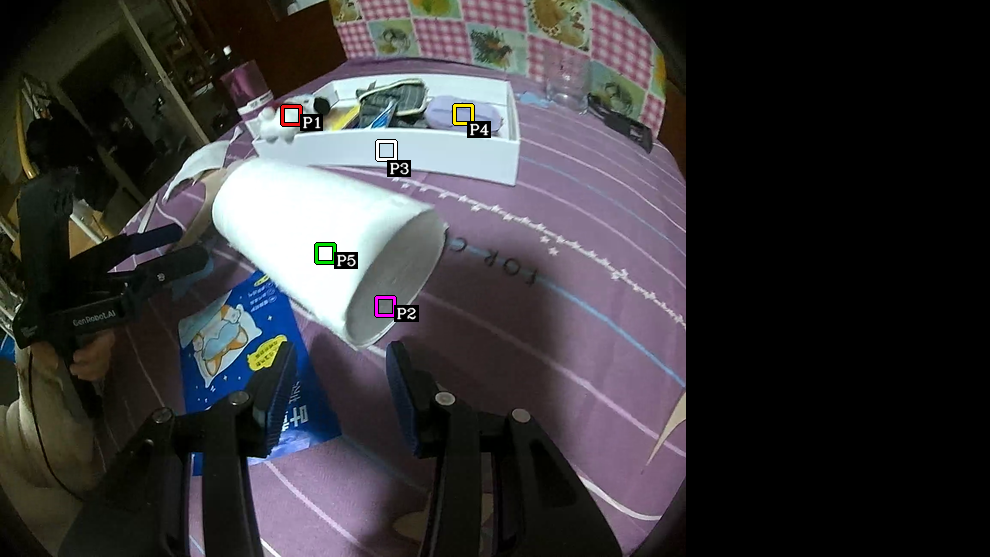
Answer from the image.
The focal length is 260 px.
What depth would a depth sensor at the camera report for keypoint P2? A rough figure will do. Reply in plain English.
That's 122 mm.

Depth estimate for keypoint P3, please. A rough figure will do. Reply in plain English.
The camera is 198 mm from keypoint P3.

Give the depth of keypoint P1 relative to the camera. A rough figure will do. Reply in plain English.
It's roughly 216 mm from the lens.

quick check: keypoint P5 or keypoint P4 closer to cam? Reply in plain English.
keypoint P5

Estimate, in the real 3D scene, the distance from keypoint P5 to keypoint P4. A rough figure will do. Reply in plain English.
roughly 172 mm

